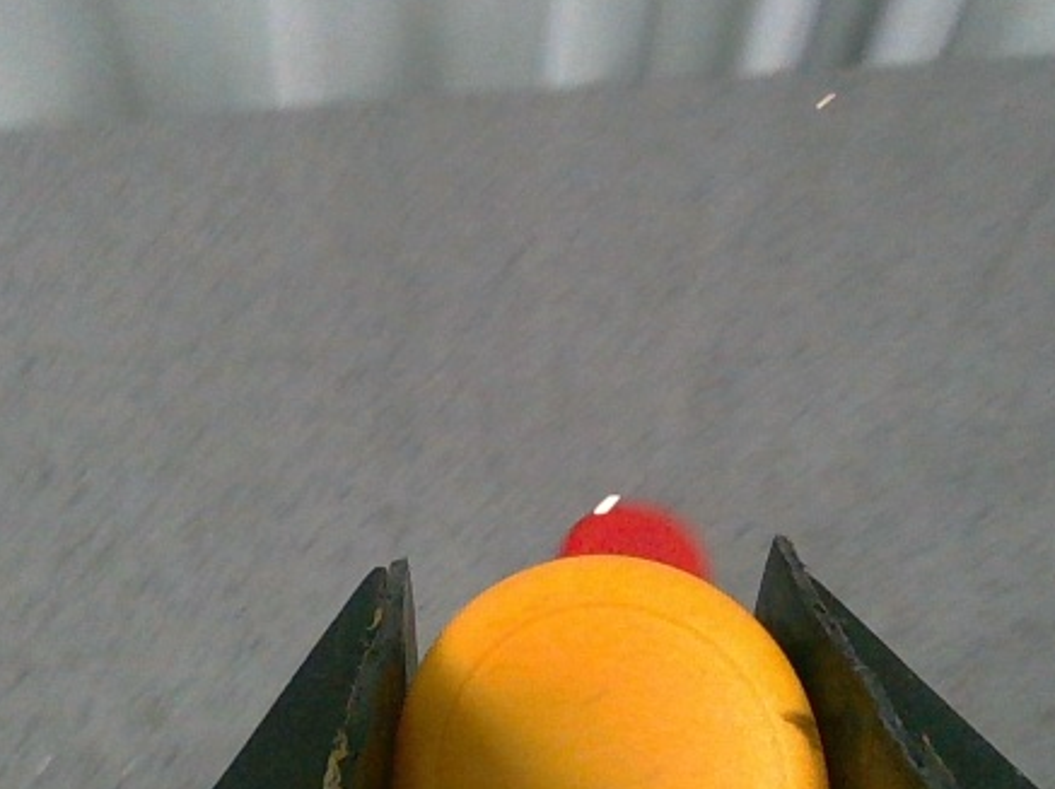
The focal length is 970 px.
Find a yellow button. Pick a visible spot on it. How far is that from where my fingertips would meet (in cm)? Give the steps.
Where the fingertips would meet: pixel (566, 586), depth: about 10.2 cm
Yellow button: pixel (609, 780), depth: about 7.7 cm
Ahead = object depth - fingertip depth = 7.7 - 10.2 = -2.5 cm
Right of the fingertips: about 0.1 cm
Down from the fingertips: about 1.0 cm
Distance = sqrt(ahead^2 + right^2 + down^2) = sqrt((-2.5)^2 + 0.1^2 + 1.0^2) = 2.7 cm
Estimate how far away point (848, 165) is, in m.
0.489
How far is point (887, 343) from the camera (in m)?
0.403
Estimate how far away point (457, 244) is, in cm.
43.2
